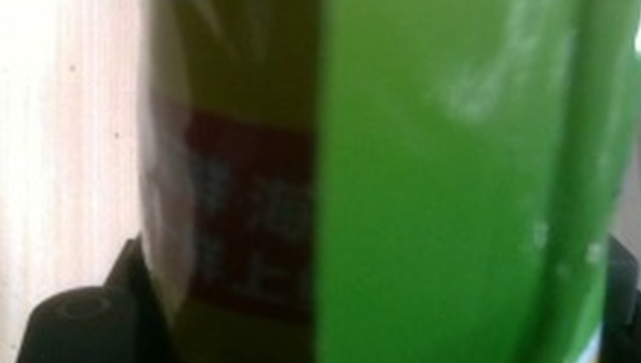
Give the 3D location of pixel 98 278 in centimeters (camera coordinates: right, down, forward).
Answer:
(-7.9, 3.5, 22.8)

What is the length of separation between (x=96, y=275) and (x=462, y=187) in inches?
7.74

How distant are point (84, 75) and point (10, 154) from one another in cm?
4.2

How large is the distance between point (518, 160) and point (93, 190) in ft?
0.647

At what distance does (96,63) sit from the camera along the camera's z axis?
9.15 inches

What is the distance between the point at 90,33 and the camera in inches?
9.08

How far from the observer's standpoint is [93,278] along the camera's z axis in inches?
8.87

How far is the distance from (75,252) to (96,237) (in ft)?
0.033

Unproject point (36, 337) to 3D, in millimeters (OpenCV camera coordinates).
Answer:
(-31, 17, 69)

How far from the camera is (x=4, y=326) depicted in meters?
0.197

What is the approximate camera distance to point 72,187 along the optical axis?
0.221 metres

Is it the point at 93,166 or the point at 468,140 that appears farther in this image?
the point at 93,166

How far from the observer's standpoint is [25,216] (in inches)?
8.09

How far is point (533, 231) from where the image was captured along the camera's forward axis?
0.196ft

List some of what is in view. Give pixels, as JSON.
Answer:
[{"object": "bag", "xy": [406, 143]}]

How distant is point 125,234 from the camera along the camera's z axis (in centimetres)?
23.9
